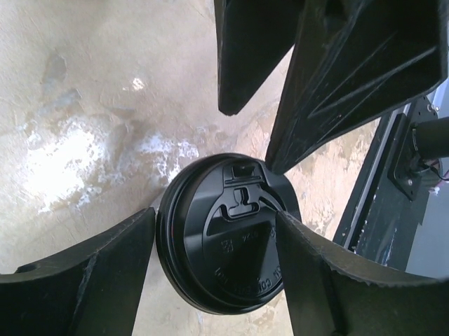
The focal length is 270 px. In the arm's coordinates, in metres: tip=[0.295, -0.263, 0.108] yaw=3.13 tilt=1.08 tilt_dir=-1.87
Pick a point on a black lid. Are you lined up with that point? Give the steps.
Black lid: at (215, 236)
Where the gripper would land, going straight down: (213, 215)
Error right in the image ≈ -0.005 m
Error up in the image ≈ -0.010 m
Image right, in the arm's axes = (cos(yaw), sin(yaw)) = (cos(3.13), sin(3.13)) = (-1.000, 0.012)
Image up, in the arm's axes = (-sin(yaw), cos(yaw)) = (-0.012, -1.000)
Move = error right × image right + error up × image up = -0.005 × (-1.000, 0.012) + (-0.010) × (-0.012, -1.000) = (0.005, 0.010) m
Goal = tip + move = (0.295, -0.263) + (0.005, 0.010) = (0.300, -0.253) m
Distance to move = √(0.005² + 0.010²) = 0.011 m
Lined up (within 0.02 m)? 0.011 < 0.02, so yes
